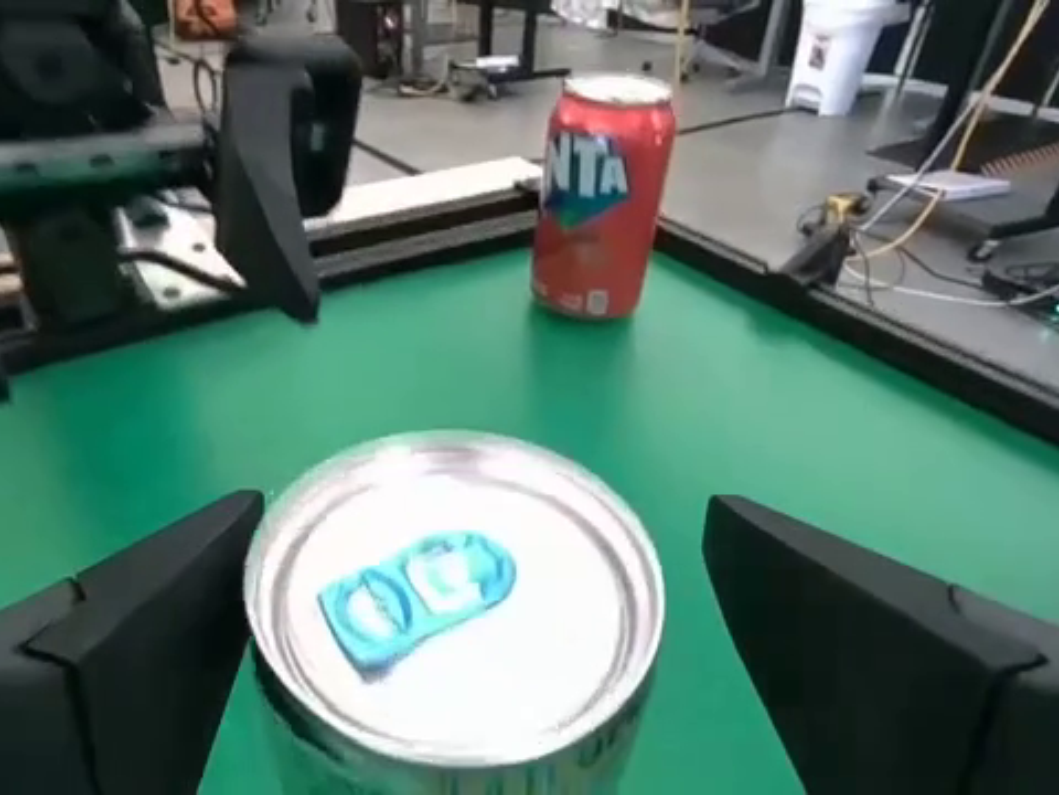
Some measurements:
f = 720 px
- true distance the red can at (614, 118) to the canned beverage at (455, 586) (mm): 324
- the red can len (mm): 127
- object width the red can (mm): 61
